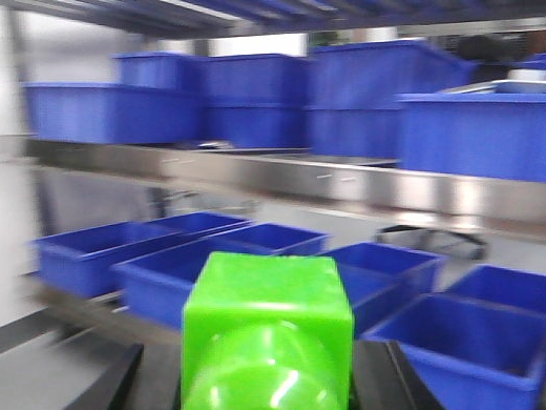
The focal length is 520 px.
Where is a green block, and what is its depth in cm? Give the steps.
Position in the image: (267, 357)
Opposite edges: (182, 377), (351, 382)
Apparent size = √((351 − 182)² + (382 − 377)²) = 169 px
Actual size ≈ 3.1 cm
Distance = focal length × actual size / apparent size = 520 × 3.1 / 169 = 9.5 cm
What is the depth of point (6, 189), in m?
2.063
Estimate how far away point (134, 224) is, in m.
2.276
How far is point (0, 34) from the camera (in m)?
1.918
